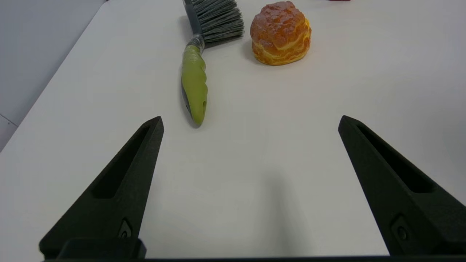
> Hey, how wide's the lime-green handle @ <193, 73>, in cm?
Around 2.4 centimeters.
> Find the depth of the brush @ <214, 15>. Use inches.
Around 12.8 inches.
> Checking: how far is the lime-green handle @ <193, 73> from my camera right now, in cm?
Around 25.5 centimeters.
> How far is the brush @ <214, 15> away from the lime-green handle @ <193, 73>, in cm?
Around 12.1 centimeters.
